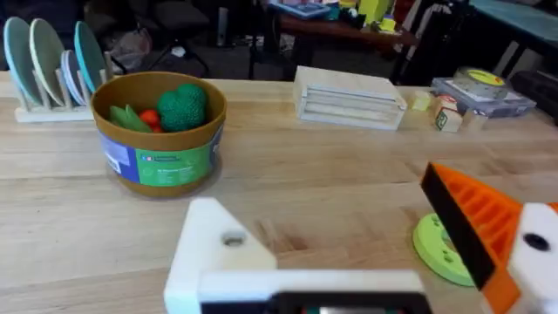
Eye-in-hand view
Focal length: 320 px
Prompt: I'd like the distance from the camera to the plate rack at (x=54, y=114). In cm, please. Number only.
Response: 43.9

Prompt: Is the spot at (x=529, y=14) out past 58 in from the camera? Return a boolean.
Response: true

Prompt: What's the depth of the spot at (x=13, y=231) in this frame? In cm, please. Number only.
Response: 30.4

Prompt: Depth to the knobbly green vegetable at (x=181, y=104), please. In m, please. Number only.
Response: 0.359

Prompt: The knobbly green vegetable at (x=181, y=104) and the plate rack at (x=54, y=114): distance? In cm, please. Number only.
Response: 21.6

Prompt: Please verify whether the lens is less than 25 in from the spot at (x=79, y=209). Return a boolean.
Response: true

